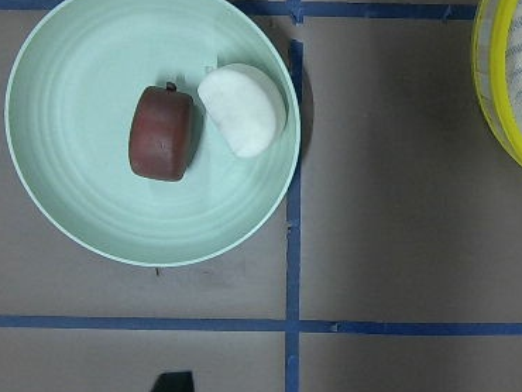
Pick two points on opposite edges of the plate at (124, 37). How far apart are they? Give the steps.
Physical size ≈ 19.7 cm
Edge pixels: (4, 121), (299, 121)
Size in pixels = 299 − 4 = 295 px
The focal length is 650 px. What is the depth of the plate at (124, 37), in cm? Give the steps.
Distance = focal length × physical size ÷ size in pixels = 650 × 19.7 ÷ 295 = 43.4 cm
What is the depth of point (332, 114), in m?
0.47
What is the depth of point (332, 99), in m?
0.47
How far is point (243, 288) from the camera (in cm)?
49.5
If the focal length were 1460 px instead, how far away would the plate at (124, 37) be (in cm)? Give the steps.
Distance = focal length × physical size ÷ size in pixels = 1460 × 19.7 ÷ 295 = 97.5 cm
